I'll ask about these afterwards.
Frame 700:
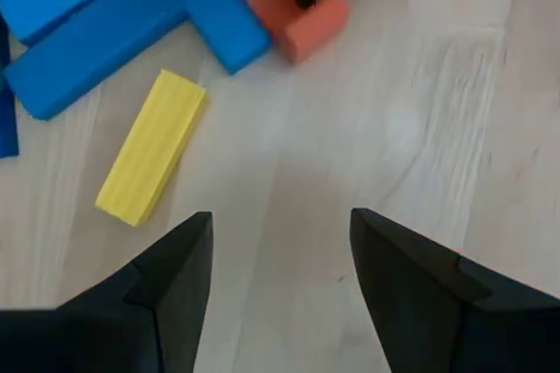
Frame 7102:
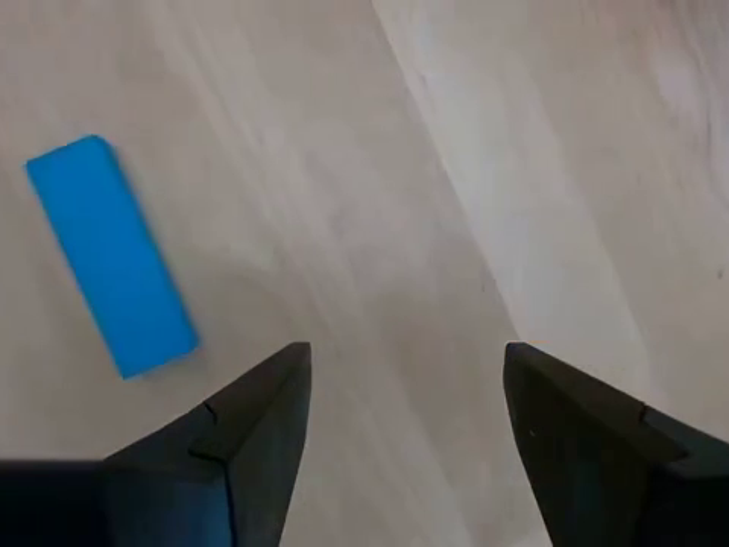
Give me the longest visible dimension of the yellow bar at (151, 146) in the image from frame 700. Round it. about 7 cm
